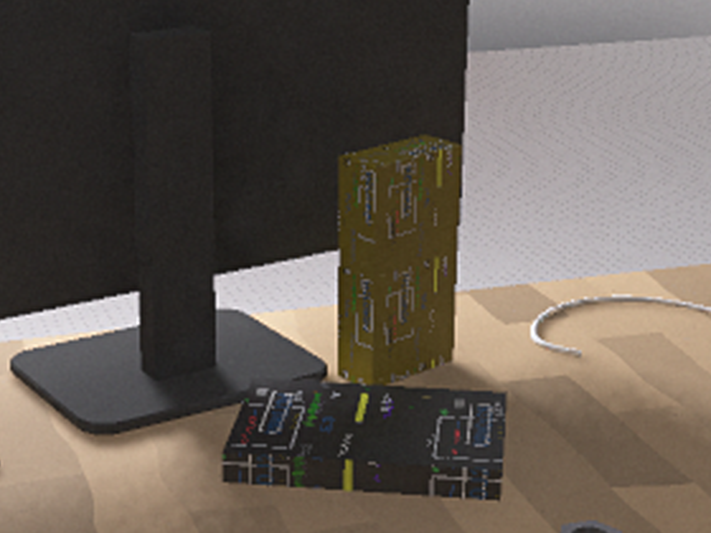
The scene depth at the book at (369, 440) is 1.20 m.
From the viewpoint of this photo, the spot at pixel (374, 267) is 1.30 m away.
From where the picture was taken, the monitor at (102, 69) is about 1.25 m away.
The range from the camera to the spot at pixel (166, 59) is 1.25 m.
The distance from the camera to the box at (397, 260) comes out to 1.32 m.
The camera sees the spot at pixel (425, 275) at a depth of 1.34 m.
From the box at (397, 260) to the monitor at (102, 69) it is 0.27 m.
